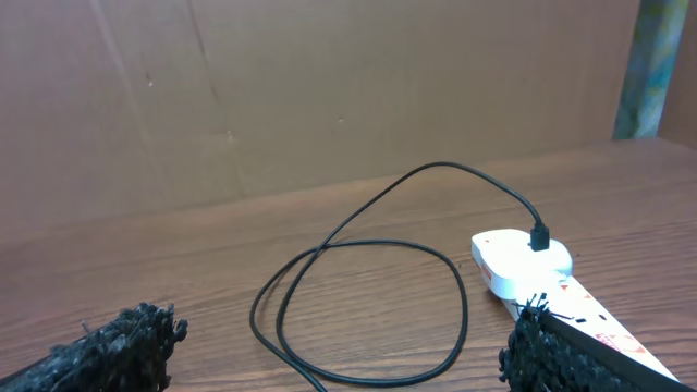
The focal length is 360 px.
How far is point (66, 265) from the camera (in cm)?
58.2
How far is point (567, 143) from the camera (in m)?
0.608
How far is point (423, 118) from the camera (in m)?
0.590
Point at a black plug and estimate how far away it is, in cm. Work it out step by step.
Location: (540, 230)
Opposite edges: (540, 222), (540, 249)
Apparent size = 249 - 222 = 27 px
Physical size ≈ 2.4 cm
Distance from the camera = focal length × physical size / apparent size = 360 × 2.4 / 27 = 32.0 cm
